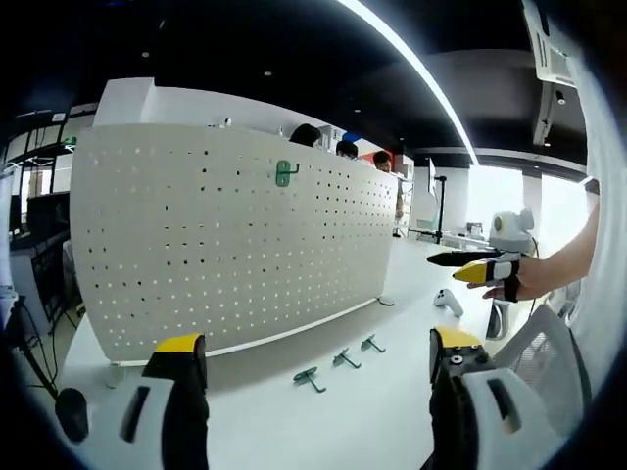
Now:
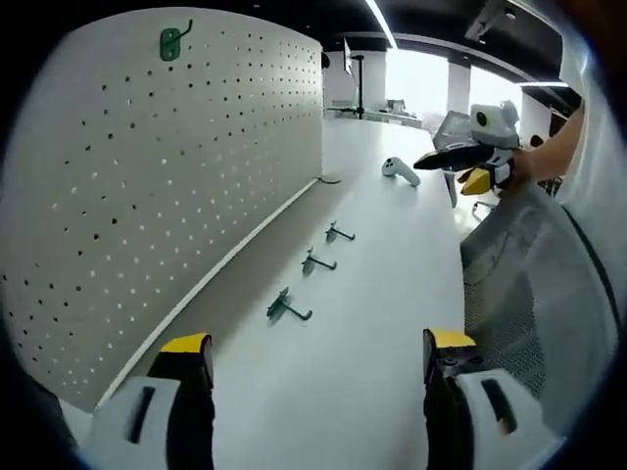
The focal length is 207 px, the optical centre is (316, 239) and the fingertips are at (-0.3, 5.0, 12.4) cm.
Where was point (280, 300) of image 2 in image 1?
[307, 373]
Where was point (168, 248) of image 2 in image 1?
[231, 299]
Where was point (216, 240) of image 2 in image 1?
[269, 311]
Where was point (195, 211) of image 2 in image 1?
[260, 284]
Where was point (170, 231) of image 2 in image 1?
[237, 288]
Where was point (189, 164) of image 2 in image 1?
[269, 250]
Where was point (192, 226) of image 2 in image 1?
[255, 294]
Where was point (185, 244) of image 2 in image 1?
[245, 303]
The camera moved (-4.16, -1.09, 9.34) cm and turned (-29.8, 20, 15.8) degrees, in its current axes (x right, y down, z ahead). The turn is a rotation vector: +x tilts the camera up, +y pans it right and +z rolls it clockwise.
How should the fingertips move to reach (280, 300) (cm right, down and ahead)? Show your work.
Same point in image 1: (307, 373)
Lens distortion: too large to triangulate
Depth by eye ≈ 23.8 cm
Right of the camera ≈ -4.3 cm
Down from the camera ≈ 7.3 cm
From the fingertips = (right, down, depth) - fingertips = (-4.3, 7.3, 23.8) - (-0.3, 5.0, 12.4) = (-4.0, 2.3, 11.4) cm
Would the fingertips close on that exact spot? no
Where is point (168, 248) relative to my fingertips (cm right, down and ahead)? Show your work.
Same point in image 1: (231, 299)
Lens distortion: too large to triangulate
Depth by eye ≈ 19.9 cm
Right of the camera ≈ -17.5 cm
Down from the camera ≈ 1.1 cm
From the fingertips = (right, down, depth) - fingertips = (-17.5, 1.1, 19.9) - (-0.3, 5.0, 12.4) = (-17.2, -3.9, 7.5) cm
Would the fingertips close on that exact spot? no
